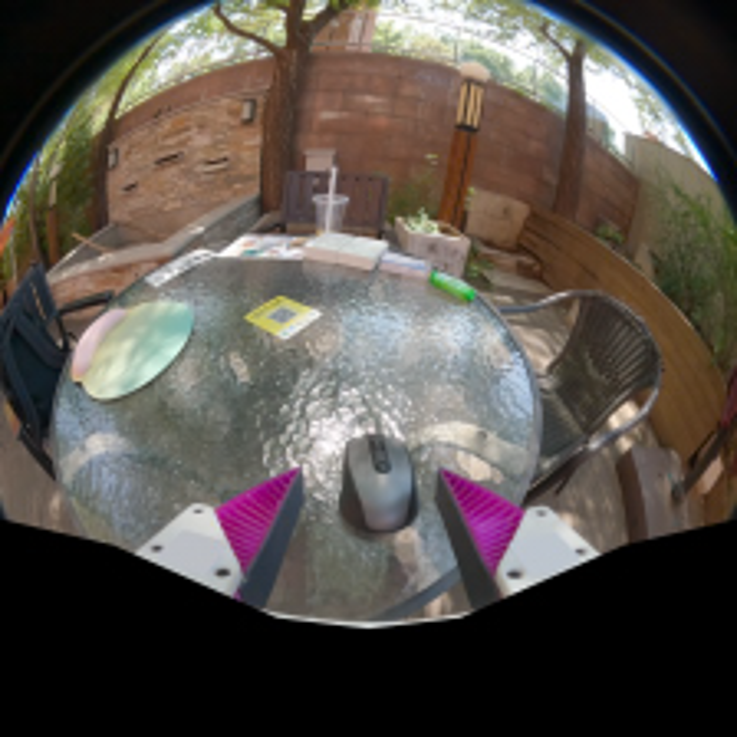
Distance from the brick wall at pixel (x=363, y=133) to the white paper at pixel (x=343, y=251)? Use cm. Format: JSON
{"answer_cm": 307}

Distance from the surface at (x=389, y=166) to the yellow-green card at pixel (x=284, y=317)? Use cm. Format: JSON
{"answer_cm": 328}

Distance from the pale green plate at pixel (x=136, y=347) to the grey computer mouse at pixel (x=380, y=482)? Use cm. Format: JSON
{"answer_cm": 38}

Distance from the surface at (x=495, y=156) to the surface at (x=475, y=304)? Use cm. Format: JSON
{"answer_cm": 348}

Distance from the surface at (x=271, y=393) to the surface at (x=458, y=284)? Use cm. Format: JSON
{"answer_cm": 40}

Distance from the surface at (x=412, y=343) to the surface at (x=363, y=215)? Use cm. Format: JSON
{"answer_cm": 103}

